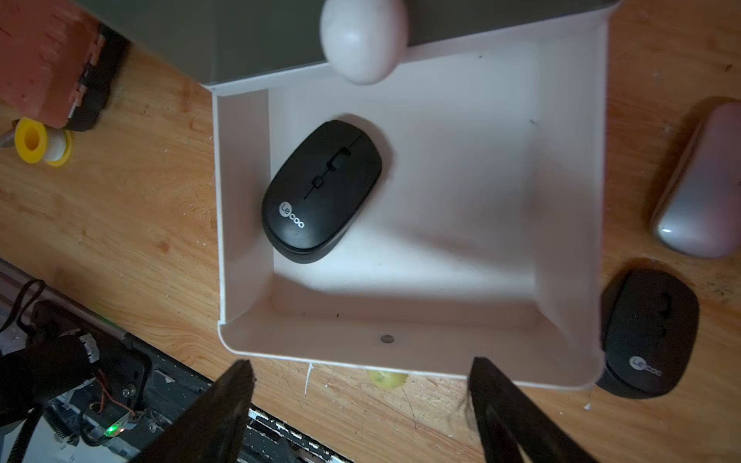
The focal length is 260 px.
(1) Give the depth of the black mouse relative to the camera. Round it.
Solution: Around 17 cm.
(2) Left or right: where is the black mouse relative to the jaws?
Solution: It's left for the black mouse.
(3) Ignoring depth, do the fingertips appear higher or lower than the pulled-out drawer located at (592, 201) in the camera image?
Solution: In the camera image, the fingertips appear lower than the pulled-out drawer located at (592, 201).
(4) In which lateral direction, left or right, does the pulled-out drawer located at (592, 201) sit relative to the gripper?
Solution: Right, no doubt.
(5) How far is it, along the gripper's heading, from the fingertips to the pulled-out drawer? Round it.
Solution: 5 cm ahead.
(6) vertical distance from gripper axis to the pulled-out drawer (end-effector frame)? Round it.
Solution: I'd say 4 cm up.
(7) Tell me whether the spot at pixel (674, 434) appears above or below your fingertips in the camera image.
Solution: In the camera image, the spot at pixel (674, 434) is below the fingertips.
